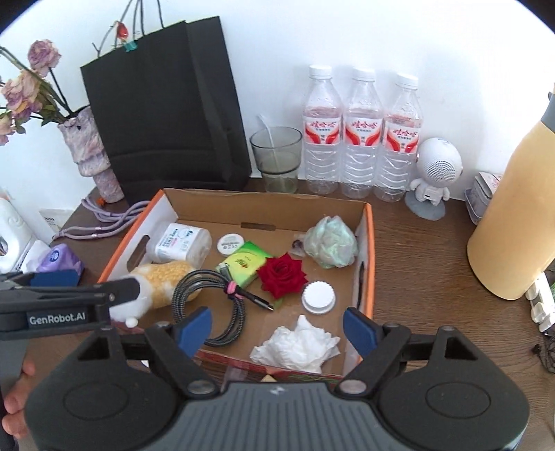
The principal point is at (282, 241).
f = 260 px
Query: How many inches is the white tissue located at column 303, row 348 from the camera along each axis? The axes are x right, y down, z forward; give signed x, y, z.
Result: 1.0, 4.1, 10.1
